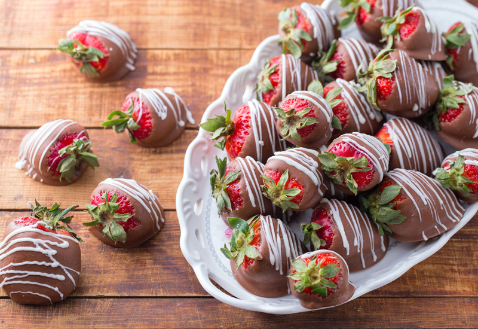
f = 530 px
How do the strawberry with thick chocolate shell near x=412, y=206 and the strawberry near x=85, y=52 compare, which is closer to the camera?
the strawberry with thick chocolate shell
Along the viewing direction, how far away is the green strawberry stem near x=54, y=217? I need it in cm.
about 26.5 cm
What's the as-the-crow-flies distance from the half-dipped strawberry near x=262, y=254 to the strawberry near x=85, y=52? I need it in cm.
about 15.8 cm
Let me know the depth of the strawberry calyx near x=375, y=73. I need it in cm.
about 25.5 cm
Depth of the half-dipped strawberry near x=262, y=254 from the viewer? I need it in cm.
about 23.3 cm
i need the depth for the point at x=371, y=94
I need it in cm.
about 25.5 cm
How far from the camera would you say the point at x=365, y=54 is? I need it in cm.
about 27.0 cm
